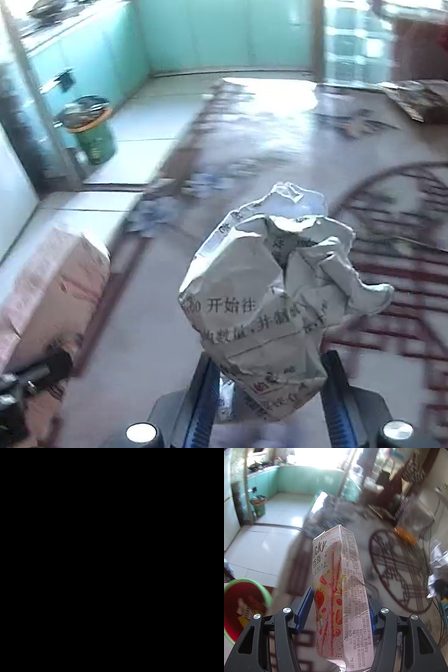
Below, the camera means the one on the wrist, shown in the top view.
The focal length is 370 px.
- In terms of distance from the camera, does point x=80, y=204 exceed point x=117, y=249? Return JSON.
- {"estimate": true}
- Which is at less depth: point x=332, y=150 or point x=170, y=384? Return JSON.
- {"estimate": "point x=170, y=384"}
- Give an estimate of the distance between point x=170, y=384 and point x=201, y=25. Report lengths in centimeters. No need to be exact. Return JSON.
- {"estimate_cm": 265}
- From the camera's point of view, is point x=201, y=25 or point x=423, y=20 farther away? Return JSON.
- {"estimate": "point x=201, y=25"}
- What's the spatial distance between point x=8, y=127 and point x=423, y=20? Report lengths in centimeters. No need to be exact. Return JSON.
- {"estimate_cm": 188}
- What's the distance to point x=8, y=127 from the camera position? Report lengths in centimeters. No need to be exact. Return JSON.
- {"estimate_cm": 168}
